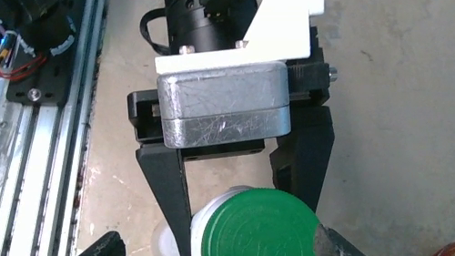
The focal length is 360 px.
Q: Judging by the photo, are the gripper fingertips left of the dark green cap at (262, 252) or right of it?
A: left
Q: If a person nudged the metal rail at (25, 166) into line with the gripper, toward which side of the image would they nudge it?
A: right
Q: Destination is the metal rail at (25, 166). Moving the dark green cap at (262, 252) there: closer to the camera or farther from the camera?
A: farther
